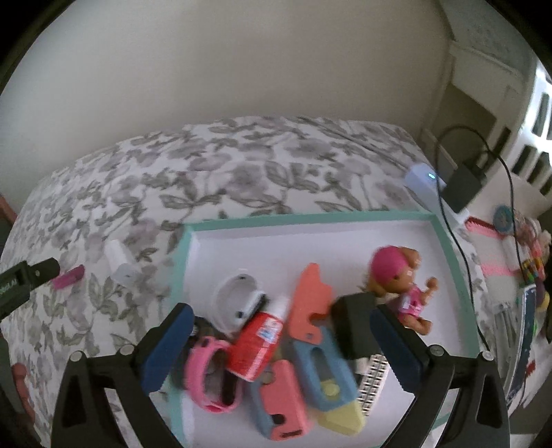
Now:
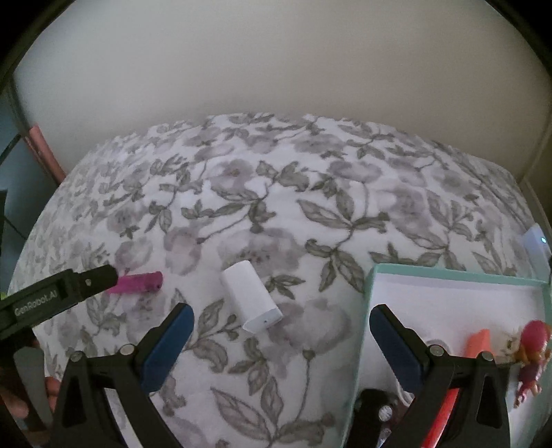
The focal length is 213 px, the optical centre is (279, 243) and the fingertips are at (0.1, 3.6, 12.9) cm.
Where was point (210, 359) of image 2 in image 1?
[109, 313]
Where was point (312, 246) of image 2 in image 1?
[165, 225]
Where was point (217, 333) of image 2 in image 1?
[112, 294]
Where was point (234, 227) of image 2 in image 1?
[123, 224]
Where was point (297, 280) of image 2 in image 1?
[154, 249]
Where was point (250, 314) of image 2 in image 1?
[113, 271]
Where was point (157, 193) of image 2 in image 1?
[81, 213]
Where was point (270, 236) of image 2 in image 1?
[142, 224]
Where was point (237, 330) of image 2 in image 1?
[122, 289]
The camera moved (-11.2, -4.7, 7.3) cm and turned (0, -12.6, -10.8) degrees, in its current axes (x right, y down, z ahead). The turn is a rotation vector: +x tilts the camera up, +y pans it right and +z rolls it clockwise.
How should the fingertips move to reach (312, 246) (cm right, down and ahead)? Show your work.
Same point in image 1: (165, 225)
Lens distortion: too large to triangulate
Estimated depth ≈ 19.3 cm
Right of the camera = (x - centre x) * depth / focal length = (312 - 279) * 19.3 / 213 = 3.0 cm
Down from the camera = (y - centre y) * depth / focal length = (246 - 243) * 19.3 / 213 = 0.3 cm
From the fingertips = (right, down, depth) - fingertips = (3.0, 0.3, 19.3) - (0.1, 3.6, 12.9) = (2.9, -3.3, 6.4) cm
Between the fingers? no
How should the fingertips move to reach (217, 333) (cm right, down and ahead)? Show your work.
Same point in image 1: (112, 294)
Lens distortion: significant, but it mostly cancels in the depth
Corrected for the turn = (112, 294) rotated by (0, 12.6, 10.8) degrees = (172, 263)
Disparity in y = 263 - 333 = -70 px
Pixels from centre = 263 - 243 = 20 px
Depth = (focal length * move down - pixels from centre * move ahead) / disparity = (213 * (-4.7) - 20 * 7.3) / (-70) = (-1001.1 - 146) / (-70) = -1147.1 / (-70) = 16.4 cm
Right of the camera ≈ -5.3 cm
Down from the camera ≈ 7.7 cm
From the fingertips = (right, down, depth) - fingertips = (-5.3, 7.7, 16.4) - (0.1, 3.6, 12.9) = (-5.4, 4.1, 3.5) cm
Between the fingers? no
